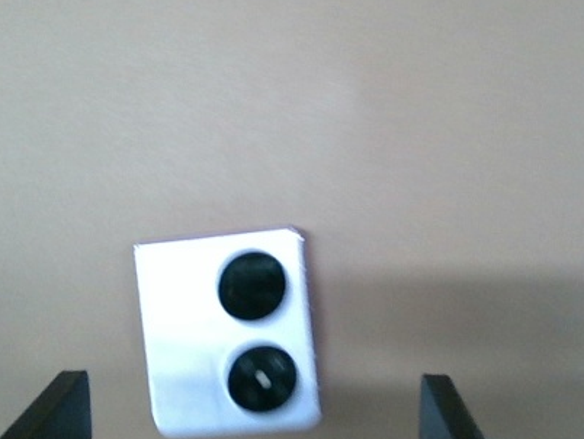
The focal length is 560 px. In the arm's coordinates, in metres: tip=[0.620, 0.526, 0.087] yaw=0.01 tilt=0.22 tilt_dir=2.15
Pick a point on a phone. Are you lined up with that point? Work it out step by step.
Phone: pixel (228, 335)
Where the gripper would land: (292, 336)
Offset right in the image: about -0.028 m
Offset up in the image: about 0.000 m
Image right, in the arm's axes = (cos(yaw), sin(yaw)) = (cos(0.01), sin(0.01)) = (1.000, 0.010)
Image up, in the arm's axes = (-sin(yaw), cos(yaw)) = (-0.010, 1.000)
Move = offset right * image right + offset up * image up = -0.028 * (1.000, 0.010) + 0.000 * (-0.010, 1.000) = (-0.028, 0.000) m
New position = tip + move = (0.620, 0.526) + (-0.028, 0.000) = (0.592, 0.526) m
Length of the move = sqrt((-0.028)^2 + 0.000^2) = 0.028 m
Lined up (within 0.02 m)? 0.028 >= 0.02, so no
